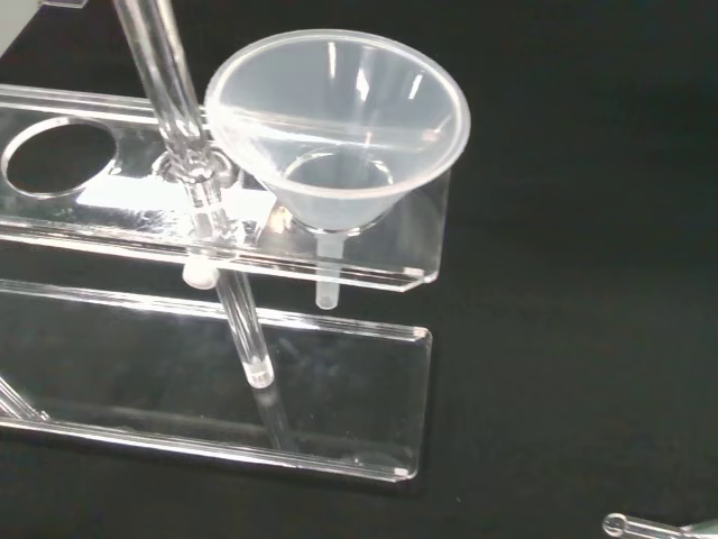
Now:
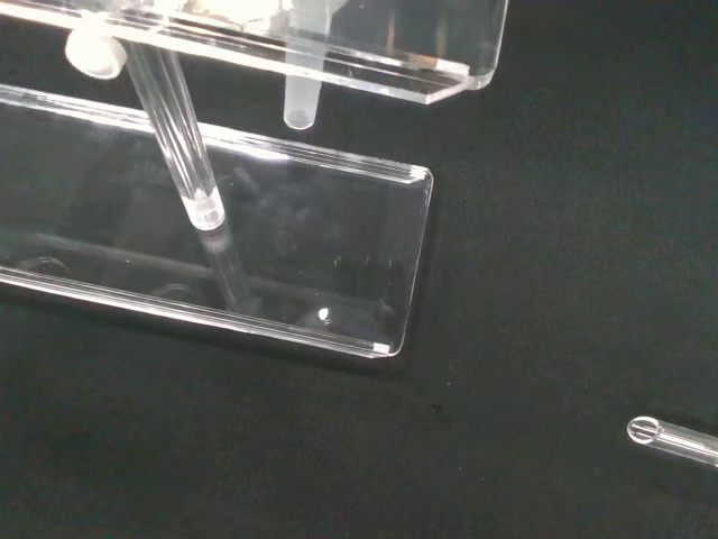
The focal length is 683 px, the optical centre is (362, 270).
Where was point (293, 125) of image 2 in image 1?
[322, 306]
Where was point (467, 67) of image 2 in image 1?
[422, 271]
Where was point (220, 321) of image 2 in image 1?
[273, 459]
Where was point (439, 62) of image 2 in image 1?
[405, 269]
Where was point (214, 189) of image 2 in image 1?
[266, 356]
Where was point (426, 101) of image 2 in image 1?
[401, 290]
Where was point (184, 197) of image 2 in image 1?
[244, 363]
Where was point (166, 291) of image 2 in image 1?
[229, 438]
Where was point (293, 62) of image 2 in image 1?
[321, 274]
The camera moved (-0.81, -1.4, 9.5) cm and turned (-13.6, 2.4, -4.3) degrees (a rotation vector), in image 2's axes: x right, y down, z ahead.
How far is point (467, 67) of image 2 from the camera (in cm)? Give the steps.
Same point in image 1: (422, 271)
Lens distortion: small
Without the rotation = (422, 271) rotated by (13.6, -2.4, 4.3) degrees = (400, 110)
Disparity in x = 400 - 467 = -67 px
Pixels from centre = 400 - 362 = 38 px
Depth = (focal length * move right - pixels from centre * move ahead) / disparity = (683 * (-0.81) - 38 * 9.5) / (-67) = (-553.23 - 361) / (-67) = -914.23 / (-67) = 13.6 cm
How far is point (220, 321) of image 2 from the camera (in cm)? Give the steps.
Same point in image 1: (273, 459)
Lens distortion: small
Without the rotation = (273, 459) rotated by (13.6, -2.4, 4.3) degrees = (240, 285)
Disparity in y = 285 - 321 = -36 px
Pixels from centre = 285 - 270 = 15 px
Depth = (focal length * move down - pixels from centre * move ahead) / disparity = (683 * (-1.4) - 15 * 9.5) / (-36) = (-956.2 - 142.5) / (-36) = -1098.7 / (-36) = 30.5 cm
